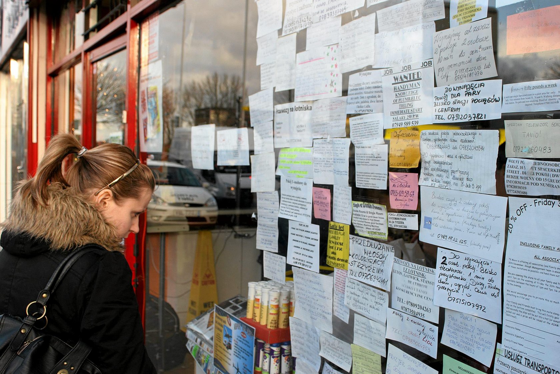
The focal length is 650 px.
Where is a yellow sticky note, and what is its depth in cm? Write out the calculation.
Position in the image: (338, 245)
Opposite edges: (338, 223), (338, 267)
Apparent size = 267 - 223 = 44 px
Physical size ~ 12.6 cm
Depth = focal length * physical size / apparent size = 650 * 12.6 / 44 = 186.1 cm
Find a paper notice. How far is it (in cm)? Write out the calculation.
Position in the image: (463, 221)
Opposite edges: (421, 206), (503, 236)
Apparent size = sqrt((503 - 421)**2 + (236 - 206)**2) = 87 px
Physical size ~ 20.3 cm
Depth = focal length * physical size / apparent size = 650 * 20.3 / 87 = 151.7 cm
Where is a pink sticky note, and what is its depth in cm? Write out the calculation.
Position in the image: (404, 190)
Opposite edges: (401, 173), (406, 208)
Apparent size = sqrt((406 - 401)**2 + (208 - 173)**2) = 35 px
Physical size ~ 9.2 cm
Depth = focal length * physical size / apparent size = 650 * 9.2 / 35 = 170.9 cm
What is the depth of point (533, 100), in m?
1.392
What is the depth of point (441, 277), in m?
1.556
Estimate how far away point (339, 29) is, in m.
1.825
